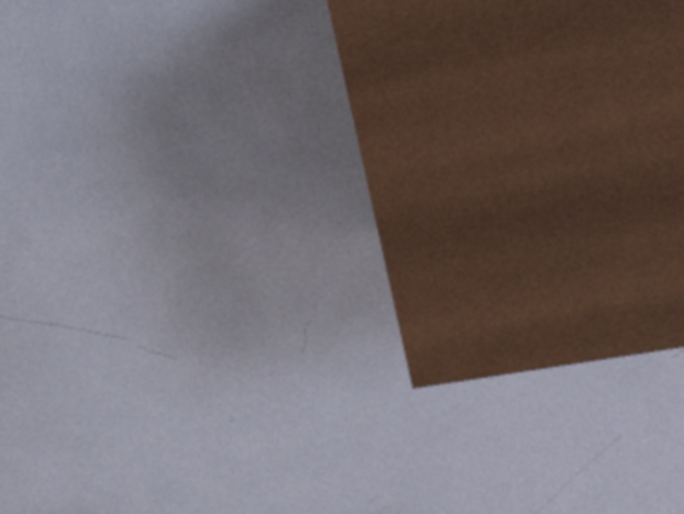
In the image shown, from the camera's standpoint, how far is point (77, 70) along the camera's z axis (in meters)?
0.109

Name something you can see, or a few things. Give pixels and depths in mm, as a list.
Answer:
- block [617,105]: 63 mm

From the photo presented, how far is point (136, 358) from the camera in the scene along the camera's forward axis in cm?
12.5

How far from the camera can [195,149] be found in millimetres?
111

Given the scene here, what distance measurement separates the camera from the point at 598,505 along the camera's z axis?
128mm

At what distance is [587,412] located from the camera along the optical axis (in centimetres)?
12.1

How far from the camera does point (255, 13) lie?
0.341 feet

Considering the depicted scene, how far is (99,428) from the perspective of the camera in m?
0.130
